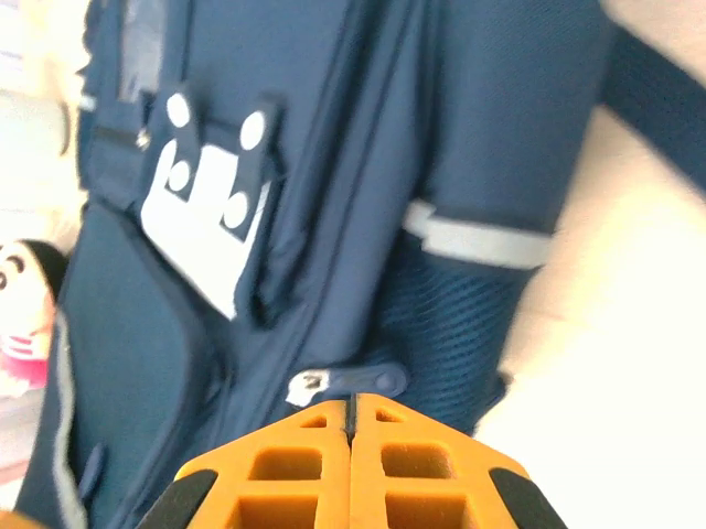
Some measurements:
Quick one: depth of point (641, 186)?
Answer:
Estimated at 6.4 in.
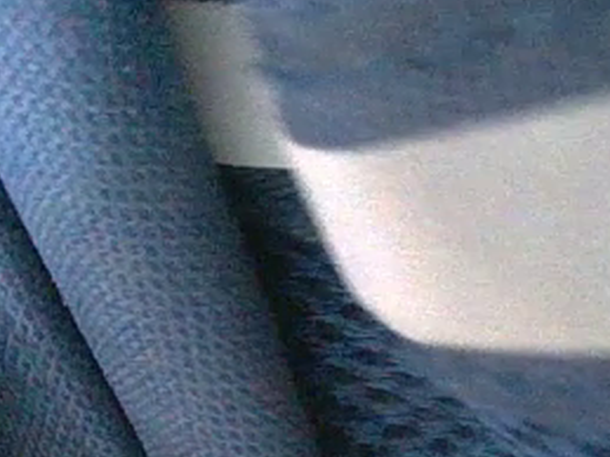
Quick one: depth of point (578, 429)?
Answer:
Estimated at 2.6 in.
